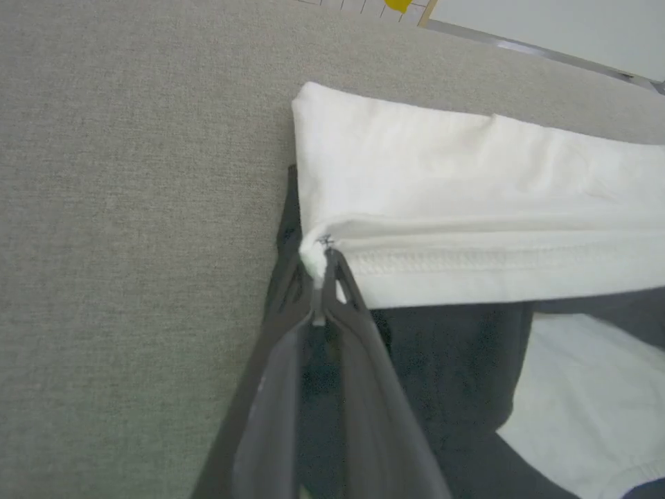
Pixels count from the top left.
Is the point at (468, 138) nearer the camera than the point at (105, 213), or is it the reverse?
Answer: The point at (105, 213).
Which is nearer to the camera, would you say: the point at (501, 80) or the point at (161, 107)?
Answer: The point at (161, 107).
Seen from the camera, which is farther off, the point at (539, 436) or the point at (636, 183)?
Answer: The point at (636, 183).
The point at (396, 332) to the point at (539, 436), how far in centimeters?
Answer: Around 9.1 cm.
